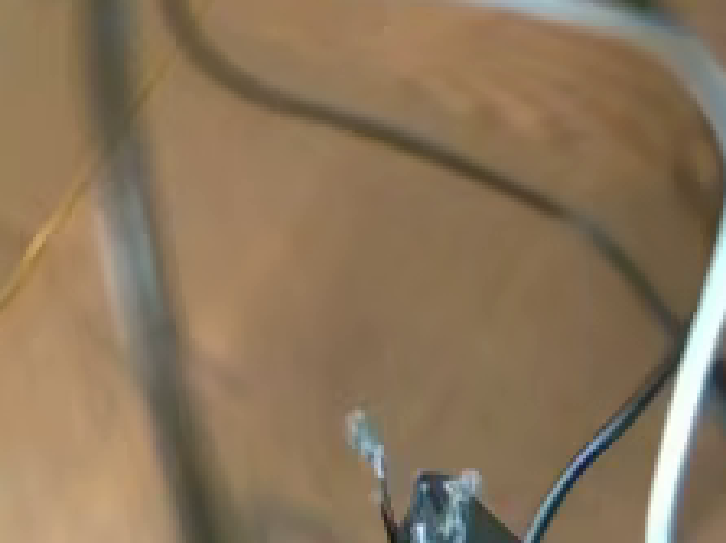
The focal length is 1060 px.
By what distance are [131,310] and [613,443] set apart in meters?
0.408

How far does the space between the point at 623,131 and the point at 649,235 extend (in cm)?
5.6

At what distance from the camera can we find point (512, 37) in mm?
530

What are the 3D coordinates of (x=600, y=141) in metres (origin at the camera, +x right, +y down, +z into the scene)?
(0.093, -0.053, 0.446)

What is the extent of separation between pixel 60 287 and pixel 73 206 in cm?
10.7

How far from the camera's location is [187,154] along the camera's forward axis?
77.0cm

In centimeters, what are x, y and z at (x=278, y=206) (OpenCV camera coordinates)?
(-5.1, -3.9, 62.5)

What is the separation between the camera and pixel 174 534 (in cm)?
53.7

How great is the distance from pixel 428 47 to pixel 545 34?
0.088 meters

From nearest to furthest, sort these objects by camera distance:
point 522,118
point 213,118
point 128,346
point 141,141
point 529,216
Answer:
1. point 529,216
2. point 522,118
3. point 128,346
4. point 213,118
5. point 141,141

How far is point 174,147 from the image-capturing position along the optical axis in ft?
2.592

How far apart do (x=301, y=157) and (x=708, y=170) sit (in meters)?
0.285

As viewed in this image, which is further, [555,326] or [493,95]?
[493,95]

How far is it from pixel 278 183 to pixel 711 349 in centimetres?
32.9

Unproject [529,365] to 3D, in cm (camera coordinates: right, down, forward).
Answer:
(5.9, 3.4, 41.6)

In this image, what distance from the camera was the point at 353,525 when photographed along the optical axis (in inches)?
17.50

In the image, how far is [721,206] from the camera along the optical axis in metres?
0.387

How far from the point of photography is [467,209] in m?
0.490

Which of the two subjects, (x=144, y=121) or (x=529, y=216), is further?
(x=144, y=121)

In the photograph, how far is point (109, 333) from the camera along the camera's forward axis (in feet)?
2.344

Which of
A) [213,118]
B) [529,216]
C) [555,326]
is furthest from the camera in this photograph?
[213,118]

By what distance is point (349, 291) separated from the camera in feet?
1.727

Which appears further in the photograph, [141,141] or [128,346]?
[141,141]
